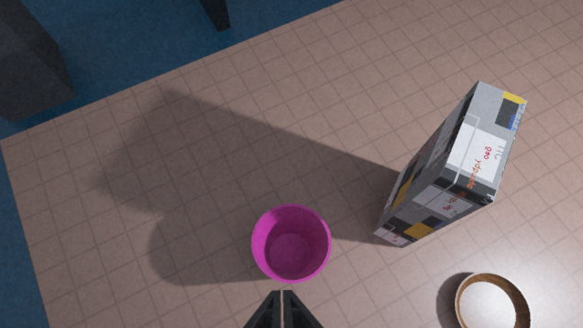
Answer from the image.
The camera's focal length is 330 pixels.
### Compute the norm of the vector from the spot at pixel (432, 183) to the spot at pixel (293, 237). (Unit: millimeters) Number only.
197

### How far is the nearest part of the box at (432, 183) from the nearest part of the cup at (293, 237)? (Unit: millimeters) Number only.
66

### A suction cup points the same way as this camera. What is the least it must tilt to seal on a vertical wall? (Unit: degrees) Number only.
66

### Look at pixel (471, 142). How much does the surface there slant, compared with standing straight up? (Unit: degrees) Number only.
90

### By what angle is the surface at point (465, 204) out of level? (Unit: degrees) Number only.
90

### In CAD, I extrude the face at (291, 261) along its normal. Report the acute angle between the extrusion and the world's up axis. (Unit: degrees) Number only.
0

